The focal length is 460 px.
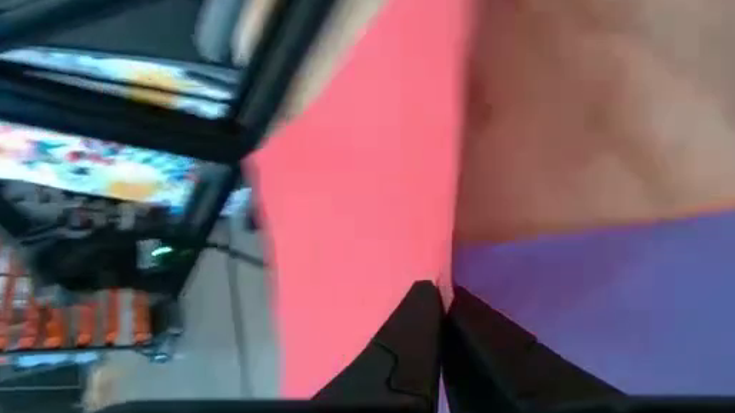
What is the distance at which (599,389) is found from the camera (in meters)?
0.057

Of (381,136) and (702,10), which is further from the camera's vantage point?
(381,136)

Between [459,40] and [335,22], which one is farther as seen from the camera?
[335,22]

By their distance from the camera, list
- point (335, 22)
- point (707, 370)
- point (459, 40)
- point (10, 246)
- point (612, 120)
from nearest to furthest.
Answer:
point (707, 370), point (612, 120), point (459, 40), point (335, 22), point (10, 246)

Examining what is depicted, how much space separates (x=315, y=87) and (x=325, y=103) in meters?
0.043

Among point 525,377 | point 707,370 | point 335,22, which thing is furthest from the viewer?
point 335,22

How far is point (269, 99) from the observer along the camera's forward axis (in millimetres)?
405

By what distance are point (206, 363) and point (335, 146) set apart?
2.533 m

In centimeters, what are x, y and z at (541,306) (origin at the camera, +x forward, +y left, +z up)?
(17.5, -6.8, -3.9)

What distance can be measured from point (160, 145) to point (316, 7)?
0.178m

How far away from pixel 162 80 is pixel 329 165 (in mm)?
195

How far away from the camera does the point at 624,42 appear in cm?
16.6

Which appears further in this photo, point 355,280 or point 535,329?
point 355,280

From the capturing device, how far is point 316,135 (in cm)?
32.3

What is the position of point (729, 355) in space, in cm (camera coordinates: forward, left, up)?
(12.3, -10.3, -4.2)

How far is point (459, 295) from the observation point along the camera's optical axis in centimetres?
9.3

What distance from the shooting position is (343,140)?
0.298 metres

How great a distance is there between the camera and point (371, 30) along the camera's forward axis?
0.299 meters

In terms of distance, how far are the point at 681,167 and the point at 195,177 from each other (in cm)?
43.5

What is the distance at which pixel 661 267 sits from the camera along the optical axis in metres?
0.142

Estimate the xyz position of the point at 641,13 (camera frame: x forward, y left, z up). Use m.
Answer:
(0.162, -0.098, 0.069)

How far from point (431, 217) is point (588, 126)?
0.277ft

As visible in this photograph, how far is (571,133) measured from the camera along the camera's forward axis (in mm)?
179
